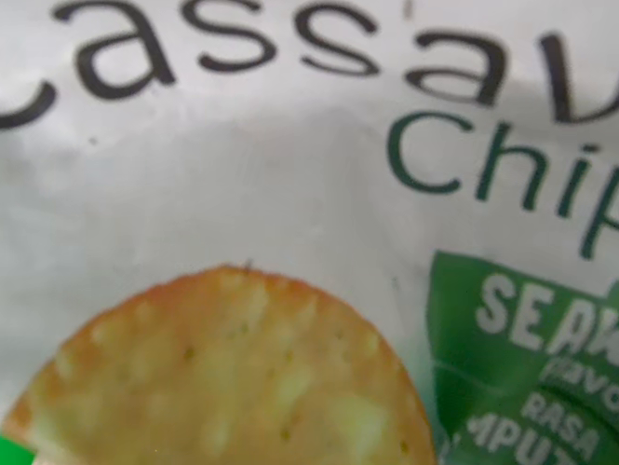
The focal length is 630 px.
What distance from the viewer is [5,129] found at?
0.07m

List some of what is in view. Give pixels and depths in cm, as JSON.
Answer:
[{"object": "green-white cassava bag", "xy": [329, 56], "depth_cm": 6.4}]

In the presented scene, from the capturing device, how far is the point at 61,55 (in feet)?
0.22

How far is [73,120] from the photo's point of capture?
0.226ft

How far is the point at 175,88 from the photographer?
0.07 m

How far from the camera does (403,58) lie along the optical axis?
0.205 feet

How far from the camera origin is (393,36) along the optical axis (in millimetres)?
61

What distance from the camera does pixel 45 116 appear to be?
68 millimetres
